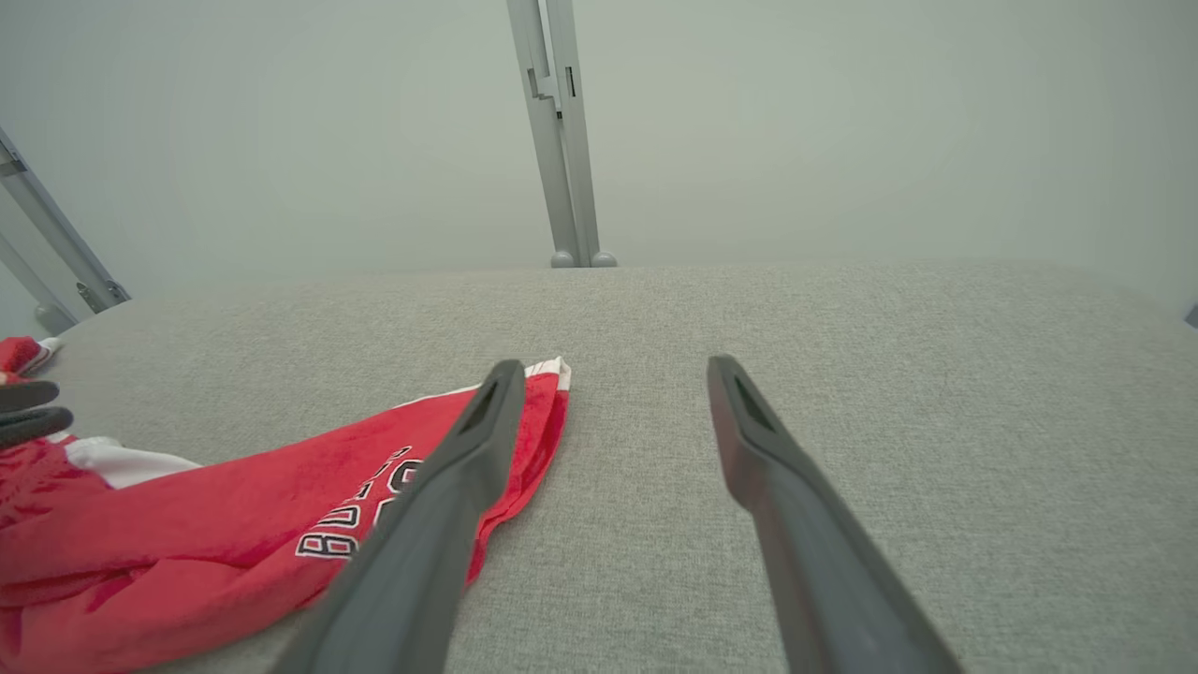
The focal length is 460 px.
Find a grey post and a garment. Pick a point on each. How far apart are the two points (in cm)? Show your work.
Grey post: pixel (571, 141), depth ≈ 63.9 cm
Garment: pixel (233, 524), depth ≈ 20.0 cm
Difference in the image plane ≈ 37.4 cm
Depth difference = 63.9 − 20.0 = 43.9 cm
Distance = √(difference in the image plane² + depth difference²) = √(37.4² + 43.9²) = 57.7 cm
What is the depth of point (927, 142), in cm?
56.8
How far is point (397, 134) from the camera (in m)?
0.67
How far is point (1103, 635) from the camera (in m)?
0.16
